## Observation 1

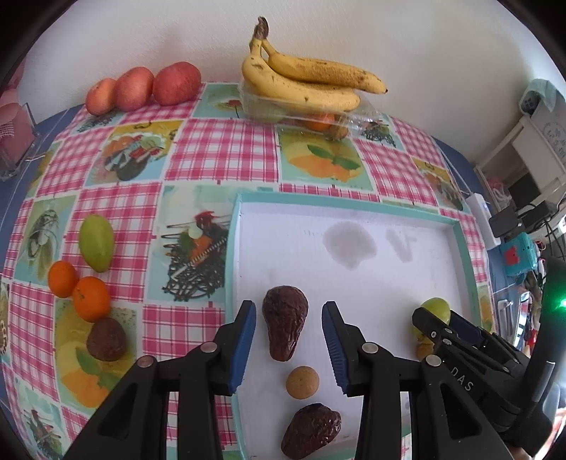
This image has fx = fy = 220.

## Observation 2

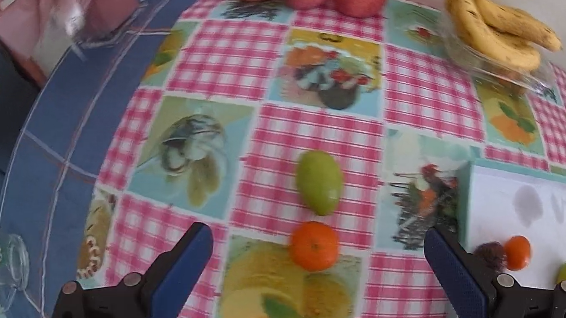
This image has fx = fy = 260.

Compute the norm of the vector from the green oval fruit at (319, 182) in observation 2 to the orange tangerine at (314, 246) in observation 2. Close to 49 mm.
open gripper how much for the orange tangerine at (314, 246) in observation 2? Probably around 38 mm.
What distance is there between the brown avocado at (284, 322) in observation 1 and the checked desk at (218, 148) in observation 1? 200 mm or so.
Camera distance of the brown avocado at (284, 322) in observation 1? The camera is 144 mm from the brown avocado at (284, 322) in observation 1.
